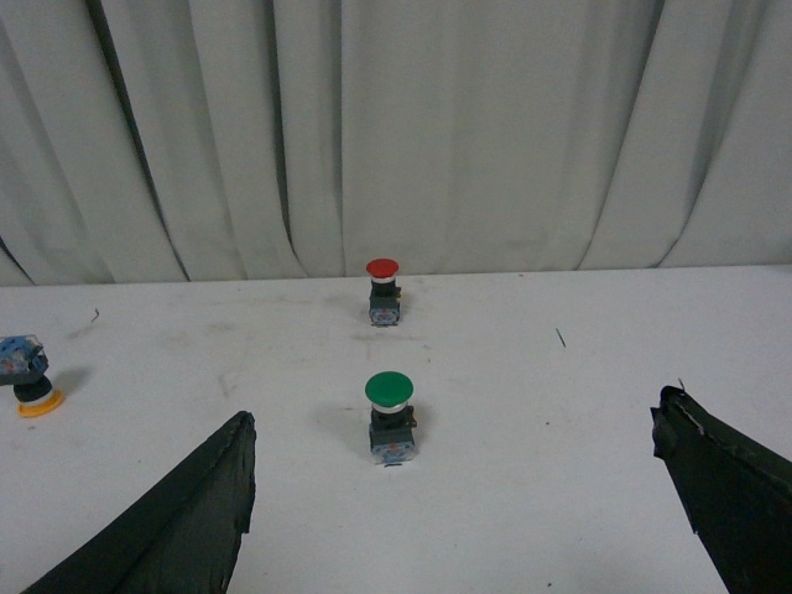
Q1. Which of the red-capped button seen at (384, 266) or the green button seen at (389, 389) could a straight wire from the camera reach using the shorter length?
A1. the green button

Q2. If the arm drove the camera straight at either of the green button seen at (389, 389) or the red-capped button seen at (384, 266) at the same speed, which would leave more time to stop before impact?
A2. the red-capped button

